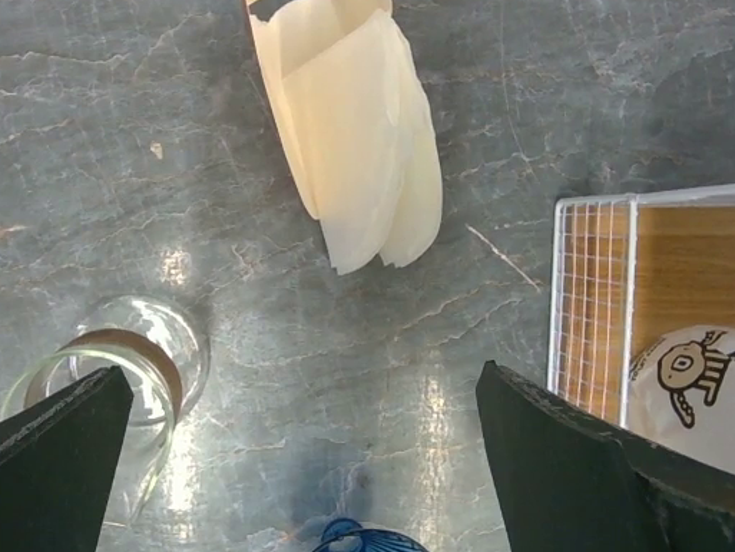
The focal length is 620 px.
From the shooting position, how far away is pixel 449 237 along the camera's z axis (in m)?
0.412

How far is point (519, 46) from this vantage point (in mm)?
410

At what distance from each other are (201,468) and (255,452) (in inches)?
1.46

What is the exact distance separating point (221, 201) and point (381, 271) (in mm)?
112

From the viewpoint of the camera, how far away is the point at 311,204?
13.21 inches

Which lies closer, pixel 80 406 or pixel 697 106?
pixel 80 406

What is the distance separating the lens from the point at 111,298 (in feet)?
1.222

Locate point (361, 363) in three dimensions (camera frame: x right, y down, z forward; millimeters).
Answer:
(-5, 58, 408)

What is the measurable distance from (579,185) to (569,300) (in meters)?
0.077

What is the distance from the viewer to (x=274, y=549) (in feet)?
1.340

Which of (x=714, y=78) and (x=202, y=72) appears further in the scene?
(x=714, y=78)

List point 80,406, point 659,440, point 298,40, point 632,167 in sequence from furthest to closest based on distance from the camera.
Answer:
point 632,167
point 659,440
point 298,40
point 80,406

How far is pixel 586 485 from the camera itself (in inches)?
3.76

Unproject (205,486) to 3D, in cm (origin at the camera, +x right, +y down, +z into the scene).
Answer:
(-10.7, 13.9, 39.5)

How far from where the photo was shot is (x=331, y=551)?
355mm

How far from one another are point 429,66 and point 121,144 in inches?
7.76

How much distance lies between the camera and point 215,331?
387 millimetres
